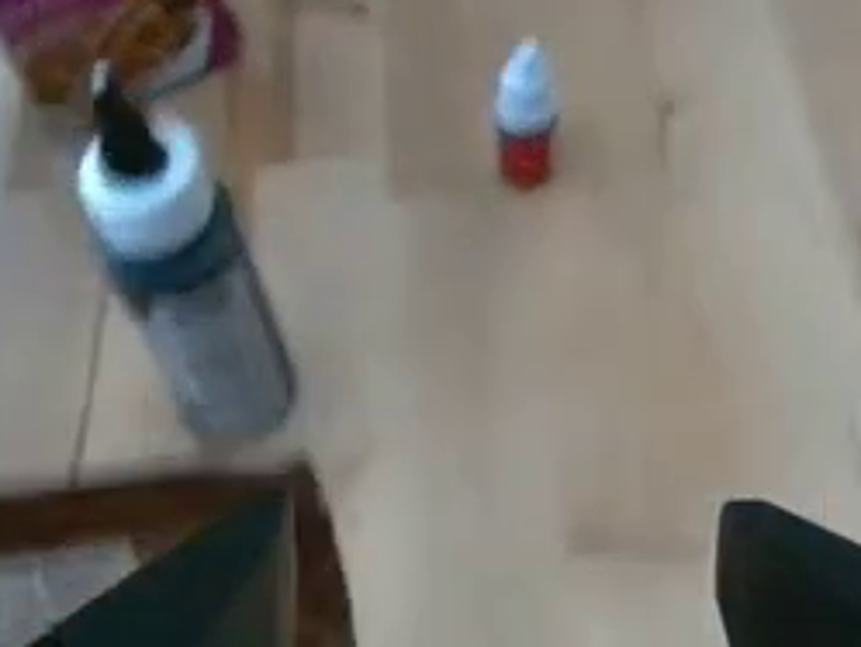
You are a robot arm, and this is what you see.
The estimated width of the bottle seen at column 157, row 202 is 3 cm.
